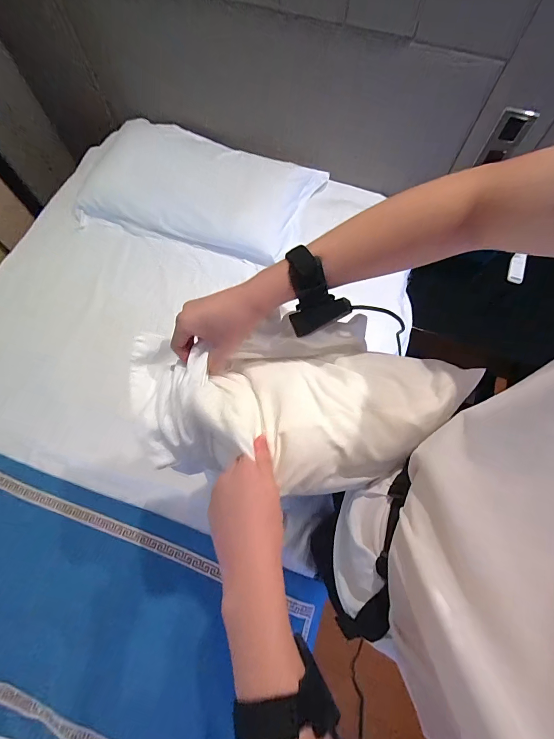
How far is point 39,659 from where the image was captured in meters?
0.75

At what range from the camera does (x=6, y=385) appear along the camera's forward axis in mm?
968

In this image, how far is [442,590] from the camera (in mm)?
252

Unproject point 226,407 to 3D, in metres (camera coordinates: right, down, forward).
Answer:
(-0.056, 0.043, 0.386)

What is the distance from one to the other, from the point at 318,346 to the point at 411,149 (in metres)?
1.14

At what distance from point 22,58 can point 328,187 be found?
3.690ft

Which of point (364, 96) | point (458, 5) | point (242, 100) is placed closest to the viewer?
point (458, 5)

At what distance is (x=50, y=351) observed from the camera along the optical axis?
3.338 feet

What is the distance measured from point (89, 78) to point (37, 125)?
385 millimetres

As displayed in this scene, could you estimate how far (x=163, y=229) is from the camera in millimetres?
1067

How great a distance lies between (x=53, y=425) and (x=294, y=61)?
1.20 metres

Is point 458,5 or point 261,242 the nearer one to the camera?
point 458,5

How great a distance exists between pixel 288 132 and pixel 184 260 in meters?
0.64

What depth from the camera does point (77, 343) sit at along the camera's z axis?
3.381ft

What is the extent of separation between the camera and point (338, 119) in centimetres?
112.9

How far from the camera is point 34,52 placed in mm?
1132

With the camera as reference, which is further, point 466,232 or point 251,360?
point 251,360

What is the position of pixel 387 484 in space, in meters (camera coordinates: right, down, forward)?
(0.131, 0.137, 0.412)

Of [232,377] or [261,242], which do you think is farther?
[261,242]

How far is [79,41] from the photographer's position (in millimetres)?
1055

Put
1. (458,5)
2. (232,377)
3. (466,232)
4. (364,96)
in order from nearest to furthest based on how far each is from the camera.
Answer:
1. (466,232)
2. (232,377)
3. (458,5)
4. (364,96)

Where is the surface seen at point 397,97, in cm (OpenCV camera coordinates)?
(34.7, -78.3, 99.7)

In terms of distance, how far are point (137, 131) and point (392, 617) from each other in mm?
1482
